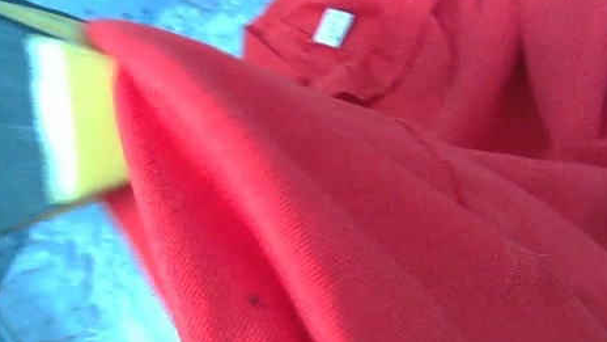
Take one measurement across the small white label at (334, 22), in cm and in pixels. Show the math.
Physical size ≈ 3.2 cm
Edge pixels: (325, 43), (341, 10)
Size in pixels = √((341 - 325)² + (43 - 10)²) = 37 px
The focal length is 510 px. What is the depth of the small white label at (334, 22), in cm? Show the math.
Depth = focal length · physical size / size in pixels = 510 · 3.2 / 37 = 44.1 cm
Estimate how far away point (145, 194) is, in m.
0.08
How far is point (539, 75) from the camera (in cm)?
26.1
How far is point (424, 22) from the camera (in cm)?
36.0
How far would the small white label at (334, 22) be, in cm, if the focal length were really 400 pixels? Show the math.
Depth = focal length · physical size / size in pixels = 400 · 3.2 / 37 = 34.6 cm
